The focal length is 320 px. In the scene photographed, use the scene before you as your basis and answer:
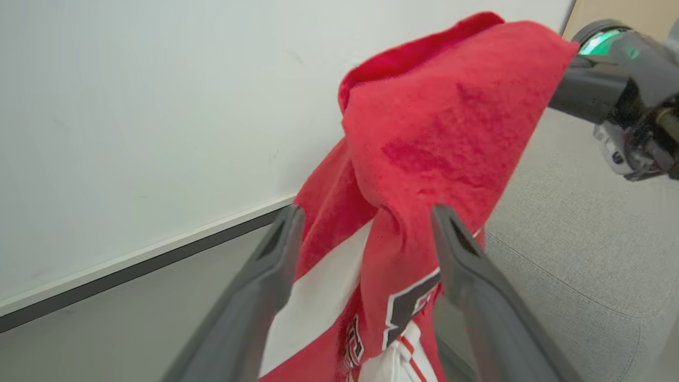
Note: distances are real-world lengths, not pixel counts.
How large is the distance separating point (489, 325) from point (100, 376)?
72.3cm

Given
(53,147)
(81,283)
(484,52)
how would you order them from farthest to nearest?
(81,283) > (53,147) > (484,52)

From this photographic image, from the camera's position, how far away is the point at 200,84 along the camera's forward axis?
60.7cm

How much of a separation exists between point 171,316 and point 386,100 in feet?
2.287

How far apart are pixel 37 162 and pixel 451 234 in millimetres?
669

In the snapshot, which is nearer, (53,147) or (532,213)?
(532,213)

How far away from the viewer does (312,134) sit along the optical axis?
830 millimetres

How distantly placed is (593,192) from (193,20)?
0.723 meters

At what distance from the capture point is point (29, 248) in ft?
1.848

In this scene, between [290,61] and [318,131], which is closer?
[290,61]

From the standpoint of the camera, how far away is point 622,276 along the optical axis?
36.7 centimetres

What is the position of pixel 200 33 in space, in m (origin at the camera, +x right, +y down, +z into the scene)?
(-0.244, -0.278, 0.562)

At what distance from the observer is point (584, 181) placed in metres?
0.491

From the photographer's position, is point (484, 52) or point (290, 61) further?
point (290, 61)

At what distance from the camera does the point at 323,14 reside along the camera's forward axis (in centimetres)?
68.2

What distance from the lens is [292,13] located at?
0.640 m

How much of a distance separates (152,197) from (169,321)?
251mm

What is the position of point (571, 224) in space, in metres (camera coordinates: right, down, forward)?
(0.329, 0.048, 0.422)

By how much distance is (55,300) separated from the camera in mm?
630

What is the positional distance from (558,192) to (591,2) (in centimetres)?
131.6

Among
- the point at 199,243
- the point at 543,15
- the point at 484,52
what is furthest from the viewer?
the point at 543,15

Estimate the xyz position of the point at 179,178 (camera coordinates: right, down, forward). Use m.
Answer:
(-0.330, -0.026, 0.673)

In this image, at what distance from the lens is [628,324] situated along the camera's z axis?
0.343 meters
